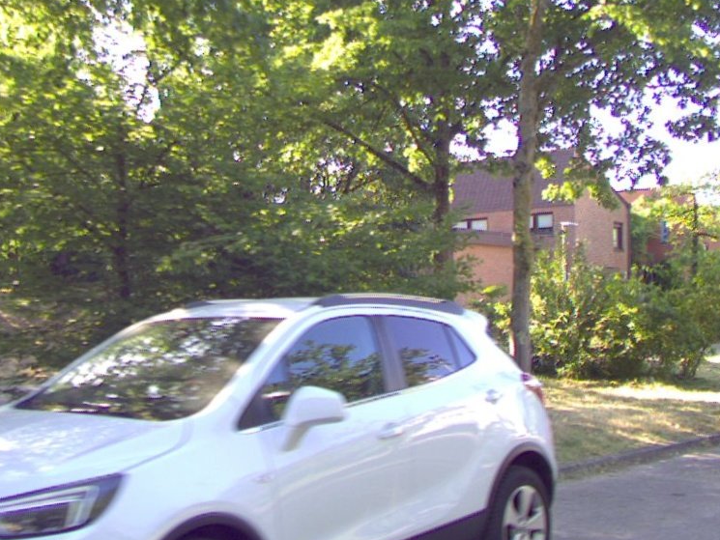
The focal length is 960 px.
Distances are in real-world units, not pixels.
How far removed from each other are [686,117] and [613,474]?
1038 centimetres

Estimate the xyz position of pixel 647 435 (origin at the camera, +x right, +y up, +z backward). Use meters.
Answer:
(3.30, -1.89, -12.10)

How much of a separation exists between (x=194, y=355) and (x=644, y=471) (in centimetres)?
670

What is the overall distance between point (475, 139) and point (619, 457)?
9.40 meters

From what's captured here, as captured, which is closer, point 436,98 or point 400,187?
point 436,98

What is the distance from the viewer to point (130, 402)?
4193 millimetres

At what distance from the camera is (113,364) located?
15.2ft

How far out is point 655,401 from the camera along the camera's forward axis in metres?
15.3

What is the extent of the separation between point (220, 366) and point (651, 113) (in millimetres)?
15569

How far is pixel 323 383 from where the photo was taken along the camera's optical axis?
5.16 m

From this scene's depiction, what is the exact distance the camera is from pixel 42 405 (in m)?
4.64

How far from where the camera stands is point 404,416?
4826 millimetres

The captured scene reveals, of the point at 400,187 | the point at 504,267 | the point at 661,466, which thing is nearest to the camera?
the point at 661,466

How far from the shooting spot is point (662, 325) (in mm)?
19130

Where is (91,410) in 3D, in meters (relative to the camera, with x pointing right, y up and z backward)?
(-1.24, -0.62, -4.26)

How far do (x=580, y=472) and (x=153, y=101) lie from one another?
6576mm

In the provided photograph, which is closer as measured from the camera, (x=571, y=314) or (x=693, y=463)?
(x=693, y=463)

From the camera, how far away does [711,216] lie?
90.2 ft

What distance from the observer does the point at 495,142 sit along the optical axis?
19.3m

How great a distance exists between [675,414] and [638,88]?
701 cm

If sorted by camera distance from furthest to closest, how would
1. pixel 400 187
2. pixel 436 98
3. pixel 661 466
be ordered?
pixel 400 187 > pixel 436 98 > pixel 661 466

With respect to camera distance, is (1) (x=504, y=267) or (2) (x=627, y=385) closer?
(2) (x=627, y=385)

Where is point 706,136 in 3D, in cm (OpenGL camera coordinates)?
(610, 230, -1880)
